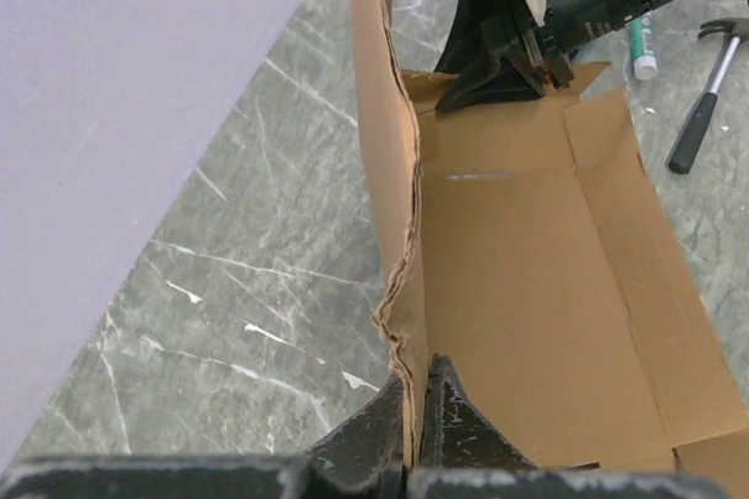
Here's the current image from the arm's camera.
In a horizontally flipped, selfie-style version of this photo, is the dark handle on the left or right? Left
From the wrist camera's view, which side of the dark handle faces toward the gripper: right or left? Left
